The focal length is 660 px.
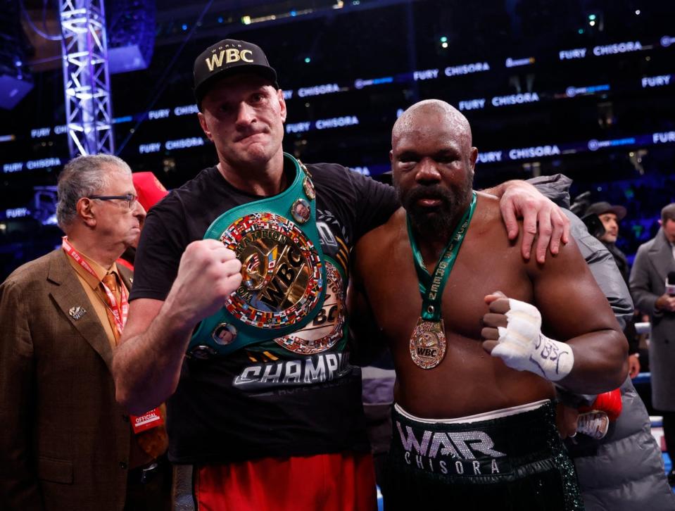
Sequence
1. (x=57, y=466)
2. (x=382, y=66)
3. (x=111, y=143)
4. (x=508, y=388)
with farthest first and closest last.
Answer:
(x=382, y=66), (x=111, y=143), (x=57, y=466), (x=508, y=388)

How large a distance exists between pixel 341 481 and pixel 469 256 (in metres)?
0.59

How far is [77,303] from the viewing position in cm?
210

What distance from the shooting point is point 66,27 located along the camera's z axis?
6348 mm

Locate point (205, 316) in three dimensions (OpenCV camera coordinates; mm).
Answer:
(-232, 107, 1166)

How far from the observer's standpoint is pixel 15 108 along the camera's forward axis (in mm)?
12359

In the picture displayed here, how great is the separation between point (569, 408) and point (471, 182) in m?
0.62

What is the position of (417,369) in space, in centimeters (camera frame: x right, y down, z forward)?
(18, 26, 153)

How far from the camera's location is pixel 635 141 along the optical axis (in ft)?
34.3

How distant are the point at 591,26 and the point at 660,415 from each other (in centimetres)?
778

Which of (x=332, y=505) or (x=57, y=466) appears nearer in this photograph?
(x=332, y=505)

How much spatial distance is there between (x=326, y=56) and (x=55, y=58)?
4.40m

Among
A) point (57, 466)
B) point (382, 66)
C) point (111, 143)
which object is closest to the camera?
point (57, 466)

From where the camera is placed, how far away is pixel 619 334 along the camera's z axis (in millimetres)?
1425

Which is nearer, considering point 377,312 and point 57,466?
point 377,312

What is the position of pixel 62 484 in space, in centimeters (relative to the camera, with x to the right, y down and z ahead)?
(-82, 68, 199)

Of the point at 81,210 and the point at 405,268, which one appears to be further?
the point at 81,210

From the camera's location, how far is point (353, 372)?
1.57 metres

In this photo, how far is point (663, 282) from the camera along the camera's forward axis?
3859mm

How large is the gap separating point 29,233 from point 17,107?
2714 mm

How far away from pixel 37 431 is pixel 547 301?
5.09ft

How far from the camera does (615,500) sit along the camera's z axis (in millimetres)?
2002

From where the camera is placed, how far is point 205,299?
1136 mm
